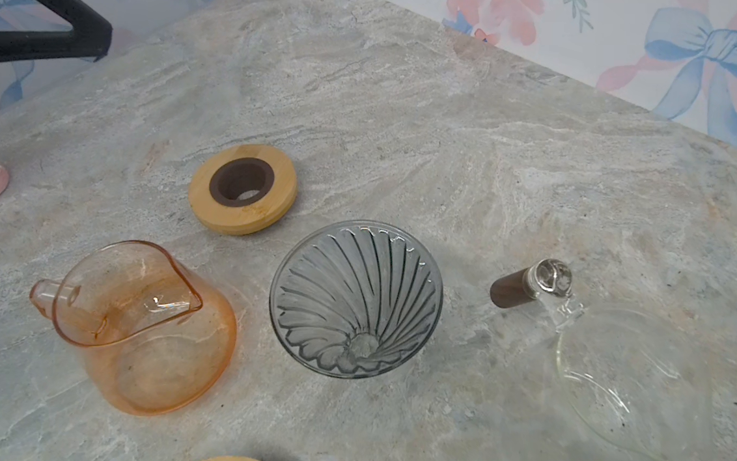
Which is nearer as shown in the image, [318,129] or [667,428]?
[667,428]

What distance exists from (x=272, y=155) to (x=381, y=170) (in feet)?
0.355

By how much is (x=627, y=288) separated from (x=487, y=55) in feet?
1.137

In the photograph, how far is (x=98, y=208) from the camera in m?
0.458

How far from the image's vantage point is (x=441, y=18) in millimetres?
638

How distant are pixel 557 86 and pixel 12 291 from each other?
592 millimetres

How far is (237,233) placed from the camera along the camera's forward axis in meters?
0.403

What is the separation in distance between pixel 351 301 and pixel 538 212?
0.207m

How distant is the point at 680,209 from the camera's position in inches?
15.87

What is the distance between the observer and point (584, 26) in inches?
20.20

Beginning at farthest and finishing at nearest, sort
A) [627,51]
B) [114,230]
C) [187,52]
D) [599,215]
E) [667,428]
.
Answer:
[187,52] → [627,51] → [114,230] → [599,215] → [667,428]

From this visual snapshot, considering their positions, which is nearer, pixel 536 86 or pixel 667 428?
pixel 667 428

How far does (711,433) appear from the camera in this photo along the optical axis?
282 millimetres

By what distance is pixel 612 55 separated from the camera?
1.663 ft

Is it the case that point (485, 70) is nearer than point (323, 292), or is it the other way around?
point (323, 292)

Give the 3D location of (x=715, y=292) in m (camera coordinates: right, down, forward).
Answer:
(0.297, 0.049, 0.347)

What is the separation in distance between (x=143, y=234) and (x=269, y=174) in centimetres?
12.9

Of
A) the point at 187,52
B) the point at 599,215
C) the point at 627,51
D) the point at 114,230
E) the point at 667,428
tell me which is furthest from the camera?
the point at 187,52

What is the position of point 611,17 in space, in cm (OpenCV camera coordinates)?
(27.3, -22.1, 48.7)

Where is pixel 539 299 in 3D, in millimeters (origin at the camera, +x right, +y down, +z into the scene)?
(105, 40, 259)

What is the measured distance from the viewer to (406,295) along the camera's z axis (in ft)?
0.993

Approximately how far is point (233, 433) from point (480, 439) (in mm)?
176

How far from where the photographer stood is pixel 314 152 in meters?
0.487
